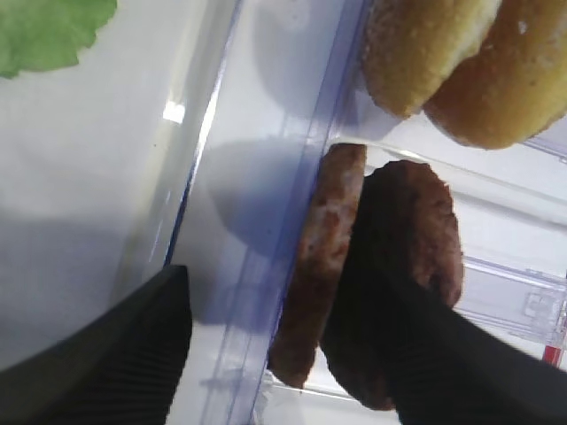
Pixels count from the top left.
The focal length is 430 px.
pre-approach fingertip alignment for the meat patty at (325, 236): right by 11 mm / up by 15 mm
